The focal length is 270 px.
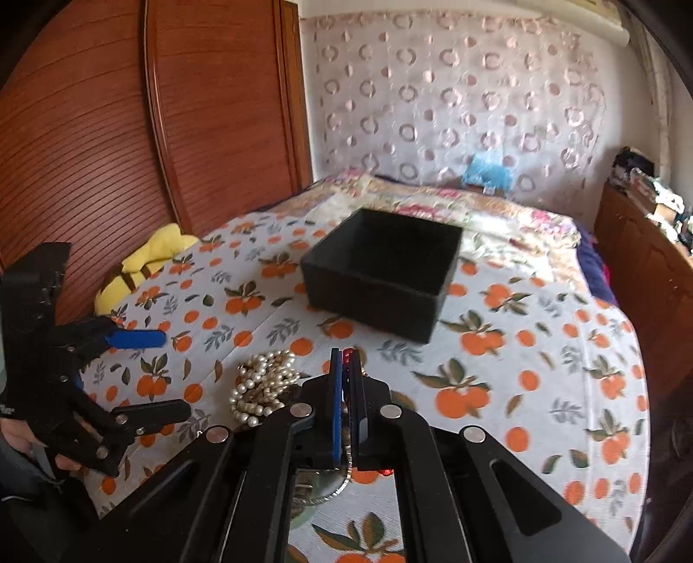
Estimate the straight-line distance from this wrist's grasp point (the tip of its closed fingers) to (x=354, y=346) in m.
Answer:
0.103

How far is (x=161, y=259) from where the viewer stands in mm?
584

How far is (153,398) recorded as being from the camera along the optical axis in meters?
0.193

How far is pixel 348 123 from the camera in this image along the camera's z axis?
1868 millimetres

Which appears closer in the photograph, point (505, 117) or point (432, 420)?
point (432, 420)

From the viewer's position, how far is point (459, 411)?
17.4 cm

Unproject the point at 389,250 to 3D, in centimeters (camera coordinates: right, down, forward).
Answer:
(5.3, -5.0, 31.6)

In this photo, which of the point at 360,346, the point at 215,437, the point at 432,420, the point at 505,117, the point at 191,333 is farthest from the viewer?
the point at 505,117

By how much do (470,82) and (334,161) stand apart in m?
1.335

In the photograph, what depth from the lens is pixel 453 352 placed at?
215 mm

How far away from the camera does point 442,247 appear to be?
0.281 meters

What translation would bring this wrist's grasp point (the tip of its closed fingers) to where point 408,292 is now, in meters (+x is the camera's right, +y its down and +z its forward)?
(0.046, -0.037, 0.067)

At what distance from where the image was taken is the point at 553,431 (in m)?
0.140

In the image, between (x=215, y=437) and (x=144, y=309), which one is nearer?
(x=215, y=437)

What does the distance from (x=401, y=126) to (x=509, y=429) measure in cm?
209.3

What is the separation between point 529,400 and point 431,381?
0.293 feet

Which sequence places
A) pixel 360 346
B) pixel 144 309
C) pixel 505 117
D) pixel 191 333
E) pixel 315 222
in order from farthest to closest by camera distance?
pixel 505 117
pixel 315 222
pixel 144 309
pixel 191 333
pixel 360 346

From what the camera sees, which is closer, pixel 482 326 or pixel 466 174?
pixel 482 326

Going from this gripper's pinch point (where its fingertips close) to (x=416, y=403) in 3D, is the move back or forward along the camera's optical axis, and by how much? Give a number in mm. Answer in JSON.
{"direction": "forward", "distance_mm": 55}

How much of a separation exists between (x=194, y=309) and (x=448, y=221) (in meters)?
1.015

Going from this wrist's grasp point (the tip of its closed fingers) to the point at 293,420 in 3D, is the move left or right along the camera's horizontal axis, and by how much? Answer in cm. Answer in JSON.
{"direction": "left", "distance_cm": 1.7}

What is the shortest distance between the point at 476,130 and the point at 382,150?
771 mm

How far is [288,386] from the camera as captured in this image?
7.43 inches

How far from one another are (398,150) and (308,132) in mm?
819

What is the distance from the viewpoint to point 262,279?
12.49 inches

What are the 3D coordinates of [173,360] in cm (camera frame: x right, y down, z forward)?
(-17.6, 7.0, 22.7)

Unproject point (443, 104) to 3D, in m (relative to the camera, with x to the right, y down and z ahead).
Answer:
(0.706, -1.345, 1.463)
